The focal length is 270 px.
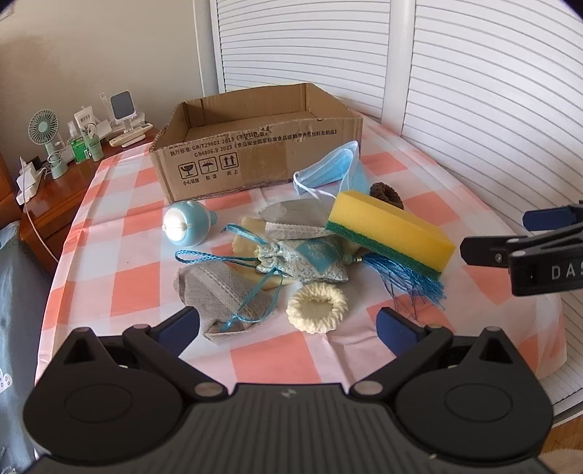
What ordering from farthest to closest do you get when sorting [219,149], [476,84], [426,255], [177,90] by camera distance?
[177,90] → [476,84] → [219,149] → [426,255]

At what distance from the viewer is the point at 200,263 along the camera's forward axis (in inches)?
8.72

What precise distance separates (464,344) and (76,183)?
2.465 ft

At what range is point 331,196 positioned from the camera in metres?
0.290

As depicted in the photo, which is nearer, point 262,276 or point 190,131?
point 262,276

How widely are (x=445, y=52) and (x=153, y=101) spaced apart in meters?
0.955

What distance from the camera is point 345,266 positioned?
0.238 metres

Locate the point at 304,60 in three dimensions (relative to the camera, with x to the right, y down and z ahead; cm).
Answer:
(3.9, -48.6, 59.6)

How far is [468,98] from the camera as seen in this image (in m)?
0.335

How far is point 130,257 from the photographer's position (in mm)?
260

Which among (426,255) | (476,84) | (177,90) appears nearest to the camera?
(426,255)

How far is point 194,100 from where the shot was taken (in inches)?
17.23

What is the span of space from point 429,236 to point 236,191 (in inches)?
9.07

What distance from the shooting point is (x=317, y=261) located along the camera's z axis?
0.216 metres

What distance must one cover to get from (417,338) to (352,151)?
0.253 metres

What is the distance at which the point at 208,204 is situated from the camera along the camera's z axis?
31.6cm

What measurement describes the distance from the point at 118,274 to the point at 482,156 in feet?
1.860

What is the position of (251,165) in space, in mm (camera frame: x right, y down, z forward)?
(-44, -93, 307)

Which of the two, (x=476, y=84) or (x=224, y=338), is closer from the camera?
(x=224, y=338)

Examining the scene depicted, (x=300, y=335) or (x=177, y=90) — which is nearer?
(x=300, y=335)

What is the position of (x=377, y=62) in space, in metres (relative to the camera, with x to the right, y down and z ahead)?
(0.187, -0.385, 0.459)

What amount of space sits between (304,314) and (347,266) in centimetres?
6.8

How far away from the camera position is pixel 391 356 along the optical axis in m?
0.177
